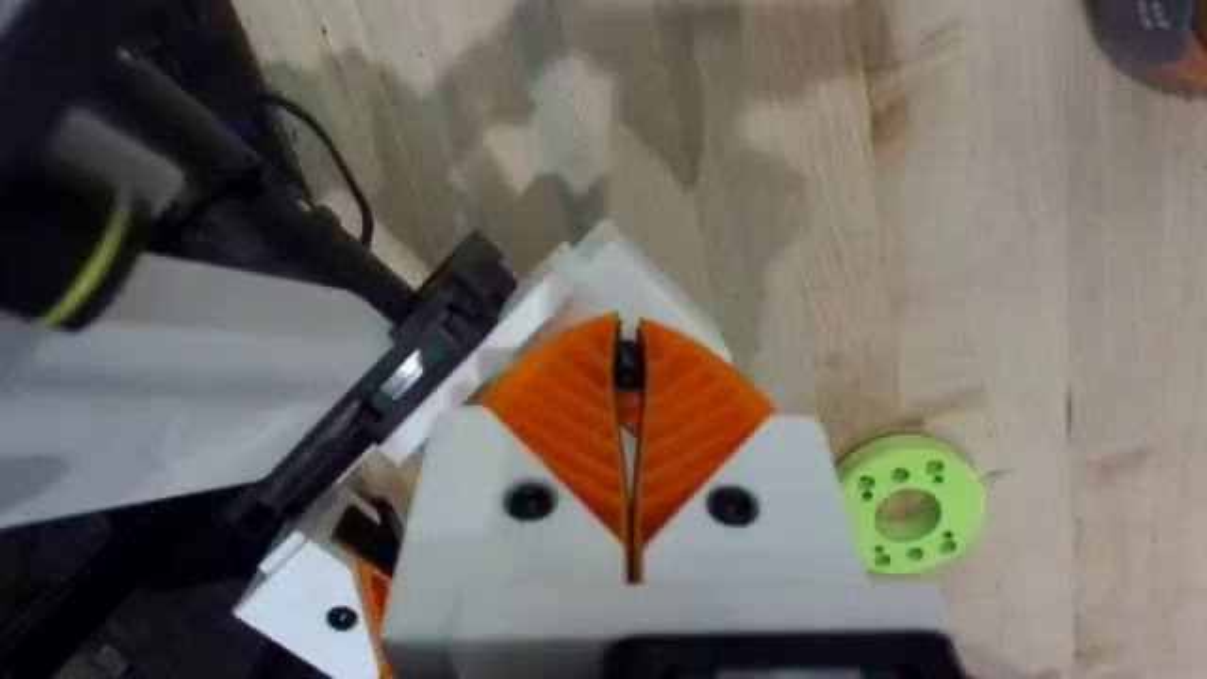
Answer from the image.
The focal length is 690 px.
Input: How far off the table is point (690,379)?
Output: ~24.7 centimeters
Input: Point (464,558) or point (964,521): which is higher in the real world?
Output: Point (464,558)
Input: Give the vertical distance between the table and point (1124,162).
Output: ~0.0 centimeters
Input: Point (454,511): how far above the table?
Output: ~28.1 centimeters
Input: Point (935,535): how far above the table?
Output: ~2.0 centimeters
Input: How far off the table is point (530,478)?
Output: ~27.5 centimeters
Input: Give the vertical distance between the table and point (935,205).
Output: ~0.0 centimeters
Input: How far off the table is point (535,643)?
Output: ~30.1 centimeters
